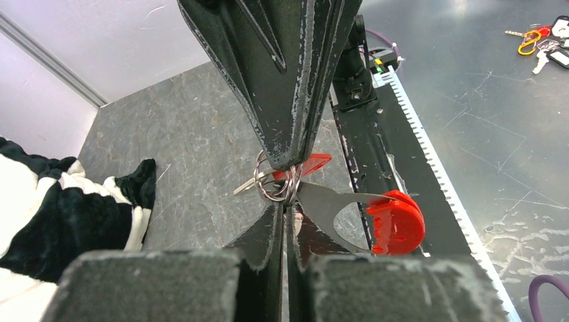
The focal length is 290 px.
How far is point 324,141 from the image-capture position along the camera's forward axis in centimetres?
52.2

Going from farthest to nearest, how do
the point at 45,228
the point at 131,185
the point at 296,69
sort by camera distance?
the point at 131,185 > the point at 45,228 > the point at 296,69

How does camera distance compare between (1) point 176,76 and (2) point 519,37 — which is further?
(1) point 176,76

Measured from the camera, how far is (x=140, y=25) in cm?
77.4

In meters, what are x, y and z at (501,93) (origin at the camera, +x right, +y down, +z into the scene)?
(0.331, -0.107, 0.447)

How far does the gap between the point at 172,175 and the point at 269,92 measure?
0.564 meters

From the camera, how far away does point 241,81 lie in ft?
0.369

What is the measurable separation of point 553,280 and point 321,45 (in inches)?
14.93

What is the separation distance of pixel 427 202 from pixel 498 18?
1.328ft

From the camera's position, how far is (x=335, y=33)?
98 mm

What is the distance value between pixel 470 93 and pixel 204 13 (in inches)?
19.20

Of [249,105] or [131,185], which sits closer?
[249,105]

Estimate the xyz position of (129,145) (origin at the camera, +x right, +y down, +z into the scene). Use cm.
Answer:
(-40.7, -4.3, 73.7)

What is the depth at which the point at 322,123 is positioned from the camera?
0.547m

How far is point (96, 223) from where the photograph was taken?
454 mm

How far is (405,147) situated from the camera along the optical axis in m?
0.453

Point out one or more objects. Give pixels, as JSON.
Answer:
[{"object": "wire rings", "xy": [274, 183]}, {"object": "keyring", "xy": [325, 202]}]

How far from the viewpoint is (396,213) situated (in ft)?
0.480
